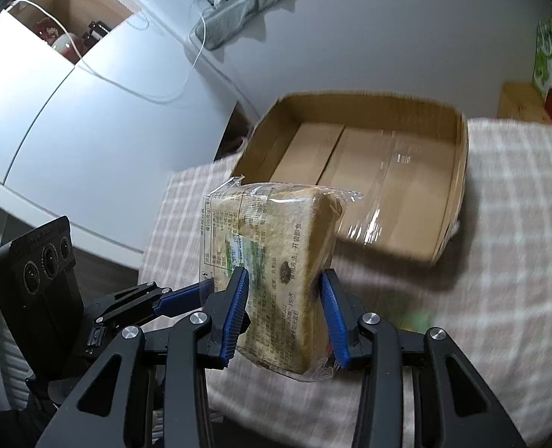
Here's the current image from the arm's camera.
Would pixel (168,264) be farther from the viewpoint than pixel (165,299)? Yes.
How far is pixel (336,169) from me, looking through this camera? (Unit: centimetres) 29
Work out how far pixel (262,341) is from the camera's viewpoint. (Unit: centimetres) 12
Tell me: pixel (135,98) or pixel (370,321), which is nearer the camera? pixel (370,321)
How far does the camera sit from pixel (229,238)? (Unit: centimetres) 14
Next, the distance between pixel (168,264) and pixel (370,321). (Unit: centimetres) 42
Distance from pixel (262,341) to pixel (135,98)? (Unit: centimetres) 62
